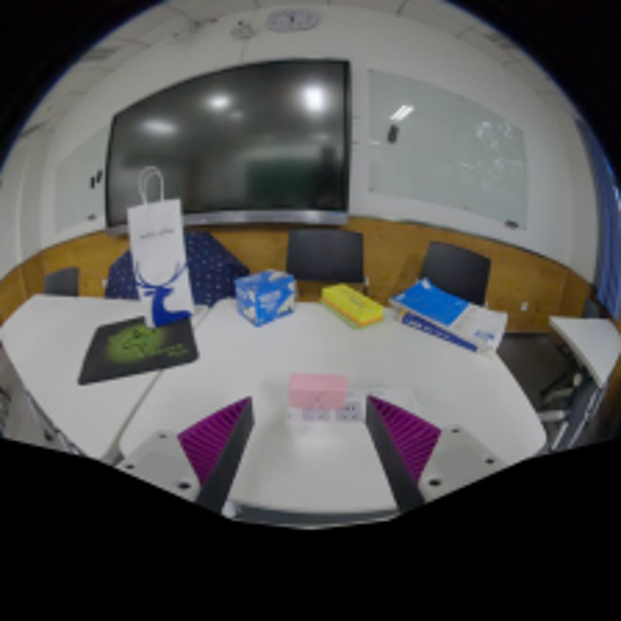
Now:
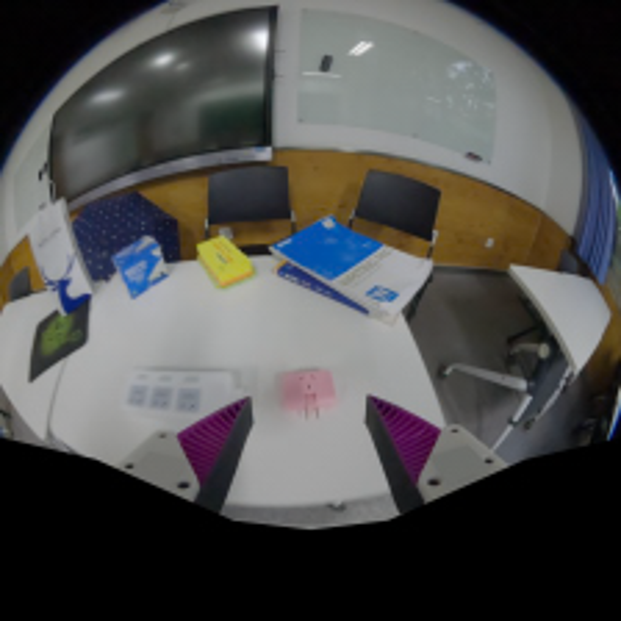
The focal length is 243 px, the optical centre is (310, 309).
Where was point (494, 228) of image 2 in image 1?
[528, 291]
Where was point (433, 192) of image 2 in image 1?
[485, 261]
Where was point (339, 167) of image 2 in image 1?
[402, 238]
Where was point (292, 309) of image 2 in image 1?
[423, 347]
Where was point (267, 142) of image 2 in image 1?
[345, 208]
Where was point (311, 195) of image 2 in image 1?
[376, 263]
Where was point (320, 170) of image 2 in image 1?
[385, 239]
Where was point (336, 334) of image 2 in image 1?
[461, 365]
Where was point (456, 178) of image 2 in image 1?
[497, 247]
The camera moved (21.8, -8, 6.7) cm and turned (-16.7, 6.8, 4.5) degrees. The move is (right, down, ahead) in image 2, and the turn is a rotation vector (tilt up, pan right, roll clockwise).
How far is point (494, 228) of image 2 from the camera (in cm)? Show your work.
In image 1: (528, 291)
Lens distortion: too large to triangulate
Depth by eye ≈ 166.1 cm
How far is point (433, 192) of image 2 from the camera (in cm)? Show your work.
In image 1: (485, 261)
Lens distortion: too large to triangulate
Depth by eye ≈ 103.0 cm
